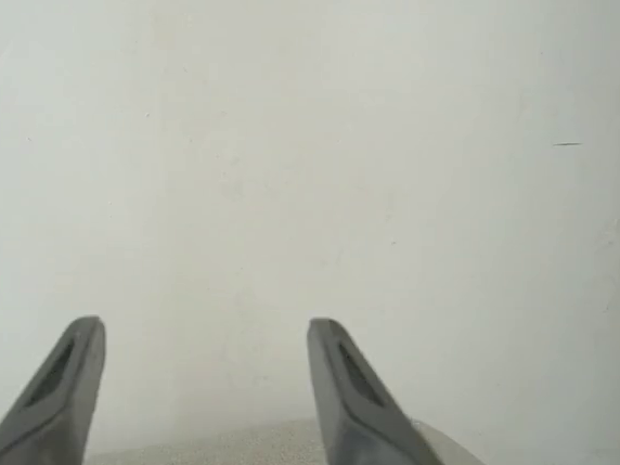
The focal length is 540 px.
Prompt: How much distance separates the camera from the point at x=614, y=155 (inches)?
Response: 25.8 inches

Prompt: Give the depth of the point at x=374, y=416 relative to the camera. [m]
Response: 0.081 meters

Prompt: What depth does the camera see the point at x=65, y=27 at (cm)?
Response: 43.3 centimeters

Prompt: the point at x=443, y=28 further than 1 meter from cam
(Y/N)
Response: N

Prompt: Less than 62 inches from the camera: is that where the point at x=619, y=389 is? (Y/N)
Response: Y

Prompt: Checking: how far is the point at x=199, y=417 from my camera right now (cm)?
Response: 55.6 centimeters

